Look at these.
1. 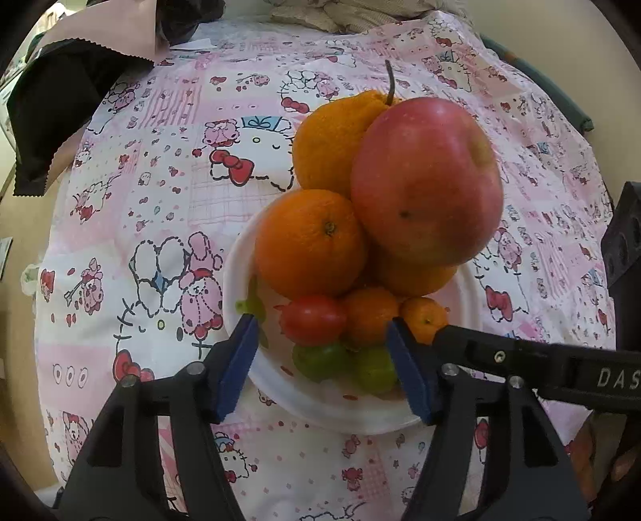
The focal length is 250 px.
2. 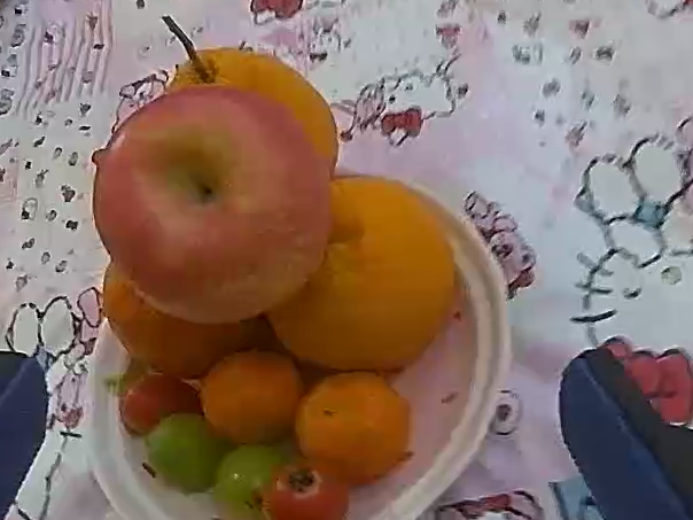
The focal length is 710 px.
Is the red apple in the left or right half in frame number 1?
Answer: right
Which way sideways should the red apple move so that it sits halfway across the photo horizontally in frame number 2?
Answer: right
